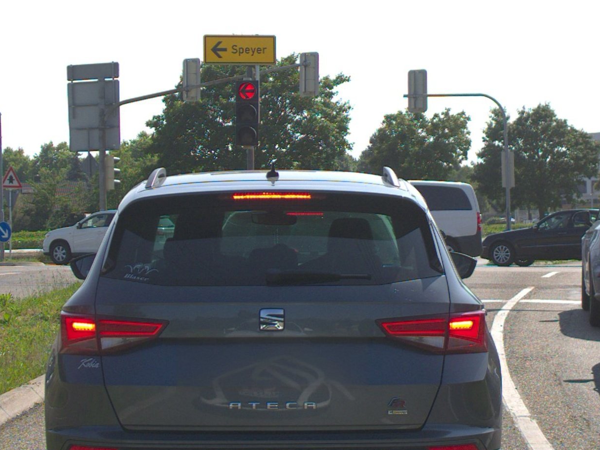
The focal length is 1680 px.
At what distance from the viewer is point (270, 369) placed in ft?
19.8

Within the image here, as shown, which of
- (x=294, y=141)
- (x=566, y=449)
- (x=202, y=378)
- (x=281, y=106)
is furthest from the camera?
(x=294, y=141)

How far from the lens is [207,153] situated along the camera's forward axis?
69.7 metres

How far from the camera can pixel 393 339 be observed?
6052 millimetres

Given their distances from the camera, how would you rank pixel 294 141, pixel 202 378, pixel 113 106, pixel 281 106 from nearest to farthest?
1. pixel 202 378
2. pixel 113 106
3. pixel 281 106
4. pixel 294 141

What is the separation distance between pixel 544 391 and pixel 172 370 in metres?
7.10

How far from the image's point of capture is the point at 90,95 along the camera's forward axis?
180 feet

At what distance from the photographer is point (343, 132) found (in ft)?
229

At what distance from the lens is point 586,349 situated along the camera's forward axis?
16.0m

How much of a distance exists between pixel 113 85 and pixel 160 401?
48972 millimetres

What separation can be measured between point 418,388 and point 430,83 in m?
47.6

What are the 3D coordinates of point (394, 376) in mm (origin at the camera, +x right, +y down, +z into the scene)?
(336, 537, 5990)

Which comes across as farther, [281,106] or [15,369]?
[281,106]

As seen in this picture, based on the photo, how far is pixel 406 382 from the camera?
19.8ft

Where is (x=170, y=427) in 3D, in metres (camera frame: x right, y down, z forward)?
(-0.47, 0.73, 6.04)

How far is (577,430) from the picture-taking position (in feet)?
35.2

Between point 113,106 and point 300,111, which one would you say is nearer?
point 113,106

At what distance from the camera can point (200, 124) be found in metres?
69.9

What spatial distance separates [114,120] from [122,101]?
0.70 metres

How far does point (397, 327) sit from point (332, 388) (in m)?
0.33

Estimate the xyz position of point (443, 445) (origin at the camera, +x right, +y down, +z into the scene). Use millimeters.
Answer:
(514, 784, 6019)

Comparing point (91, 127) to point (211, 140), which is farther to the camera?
point (211, 140)

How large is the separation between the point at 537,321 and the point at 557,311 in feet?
5.88
